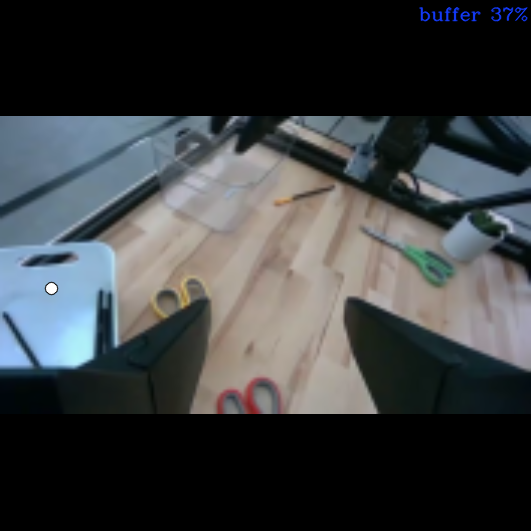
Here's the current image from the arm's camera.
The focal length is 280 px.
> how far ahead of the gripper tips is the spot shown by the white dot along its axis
Approximately 21.2 cm.
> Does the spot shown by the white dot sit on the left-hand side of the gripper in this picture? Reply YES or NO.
YES
